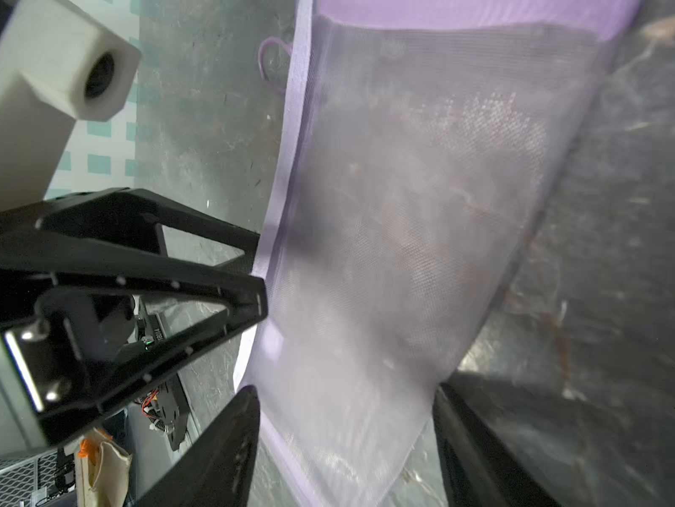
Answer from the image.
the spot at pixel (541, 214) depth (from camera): 7.3 centimeters
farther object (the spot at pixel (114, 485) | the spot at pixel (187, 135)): The spot at pixel (114, 485)
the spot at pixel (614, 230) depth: 6.3 centimeters
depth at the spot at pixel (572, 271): 6.9 centimeters
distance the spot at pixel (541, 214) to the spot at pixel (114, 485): 76.5 centimeters
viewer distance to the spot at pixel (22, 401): 8.9 centimeters
